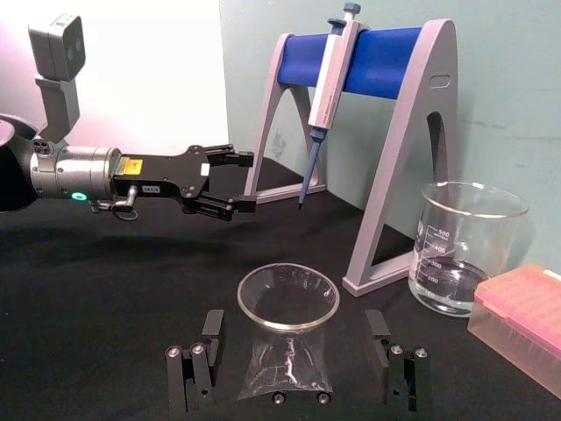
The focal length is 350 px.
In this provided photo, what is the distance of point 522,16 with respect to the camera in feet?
1.062

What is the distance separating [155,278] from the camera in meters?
0.408

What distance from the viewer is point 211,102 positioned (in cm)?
105.0

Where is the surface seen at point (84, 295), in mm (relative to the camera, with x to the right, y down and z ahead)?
(-215, 94, 379)

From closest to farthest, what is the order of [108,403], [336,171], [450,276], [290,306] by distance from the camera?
[290,306]
[108,403]
[450,276]
[336,171]

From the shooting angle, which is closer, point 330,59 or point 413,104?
point 413,104

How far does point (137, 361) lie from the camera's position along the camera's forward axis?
299 millimetres

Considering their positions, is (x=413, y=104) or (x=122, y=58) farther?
(x=122, y=58)

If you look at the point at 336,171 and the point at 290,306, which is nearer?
the point at 290,306

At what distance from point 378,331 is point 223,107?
1.018 metres

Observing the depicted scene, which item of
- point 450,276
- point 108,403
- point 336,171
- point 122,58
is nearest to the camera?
point 108,403

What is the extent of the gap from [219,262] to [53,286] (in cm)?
19.0

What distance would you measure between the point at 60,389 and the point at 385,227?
443 mm

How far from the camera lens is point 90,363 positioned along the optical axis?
0.973 ft

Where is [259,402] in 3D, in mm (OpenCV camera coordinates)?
(-6, 57, 102)

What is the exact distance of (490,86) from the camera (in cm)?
36.3

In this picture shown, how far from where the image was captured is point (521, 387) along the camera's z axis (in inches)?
10.87

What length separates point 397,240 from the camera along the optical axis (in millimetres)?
494

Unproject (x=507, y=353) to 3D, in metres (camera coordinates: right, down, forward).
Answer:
(0.201, 0.125, 0.299)

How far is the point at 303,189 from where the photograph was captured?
17.43 inches

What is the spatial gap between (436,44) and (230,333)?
324 millimetres

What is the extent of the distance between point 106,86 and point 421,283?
92.7cm

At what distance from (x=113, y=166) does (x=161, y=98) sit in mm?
708
